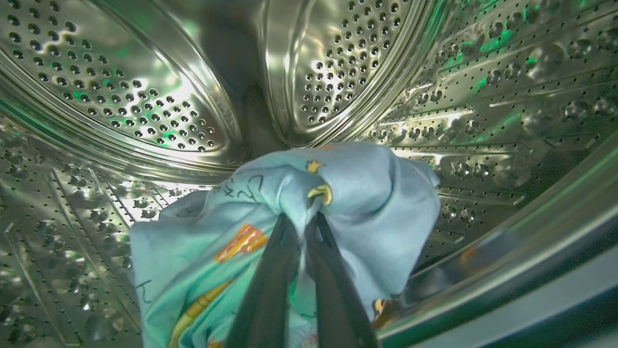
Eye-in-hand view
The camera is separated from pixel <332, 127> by 363 millimetres.
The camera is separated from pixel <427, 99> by 282 millimetres.
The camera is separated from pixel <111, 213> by 257 millimetres.
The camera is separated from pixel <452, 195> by 230 millimetres.
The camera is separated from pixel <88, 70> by 261 millimetres.
